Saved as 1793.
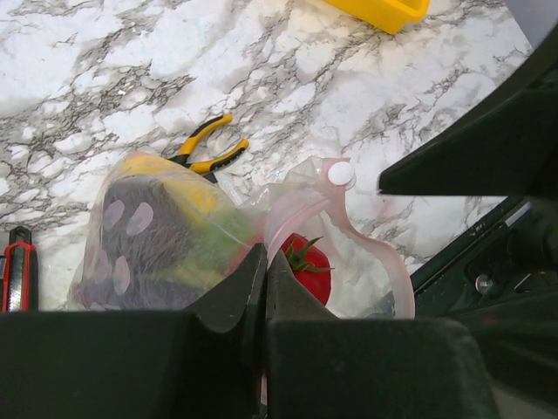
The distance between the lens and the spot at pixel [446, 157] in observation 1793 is 0.170 m.
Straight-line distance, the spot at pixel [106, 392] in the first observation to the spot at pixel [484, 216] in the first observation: 0.589 m.
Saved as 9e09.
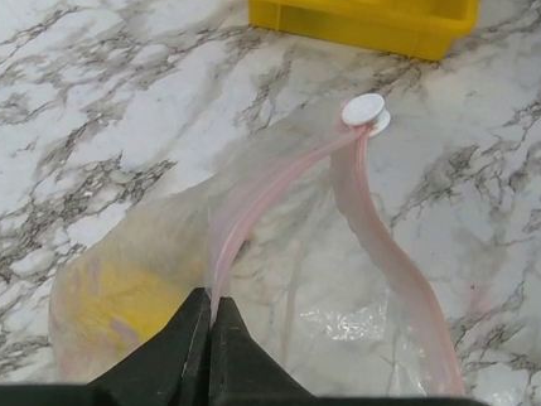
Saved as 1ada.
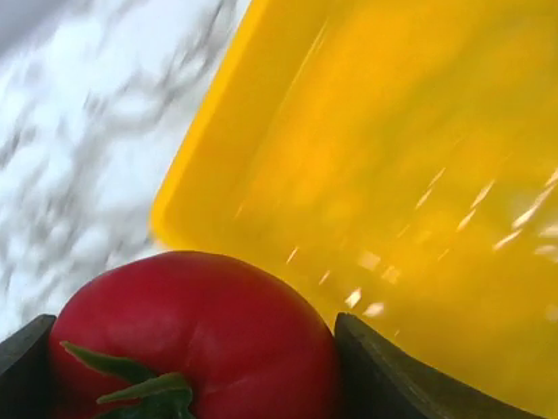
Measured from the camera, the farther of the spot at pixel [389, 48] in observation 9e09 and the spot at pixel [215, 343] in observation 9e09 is the spot at pixel [389, 48] in observation 9e09.
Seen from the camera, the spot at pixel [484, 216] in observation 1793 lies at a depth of 0.519 m.
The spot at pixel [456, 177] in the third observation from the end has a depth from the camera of 0.178 m.
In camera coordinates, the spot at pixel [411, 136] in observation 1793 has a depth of 0.507 m.
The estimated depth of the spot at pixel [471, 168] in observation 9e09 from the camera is 0.515 m.
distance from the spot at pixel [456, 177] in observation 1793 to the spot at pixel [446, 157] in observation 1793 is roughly 0.015 m
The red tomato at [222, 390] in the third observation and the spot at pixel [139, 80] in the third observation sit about 0.343 m from each other.
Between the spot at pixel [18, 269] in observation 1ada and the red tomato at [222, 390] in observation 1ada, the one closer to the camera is the red tomato at [222, 390] in observation 1ada.
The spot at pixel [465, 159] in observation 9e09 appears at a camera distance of 0.519 m.
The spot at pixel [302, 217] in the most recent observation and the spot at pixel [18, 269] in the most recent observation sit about 0.270 m from each other.
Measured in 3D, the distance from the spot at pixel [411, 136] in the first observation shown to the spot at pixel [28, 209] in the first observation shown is 0.505 m.
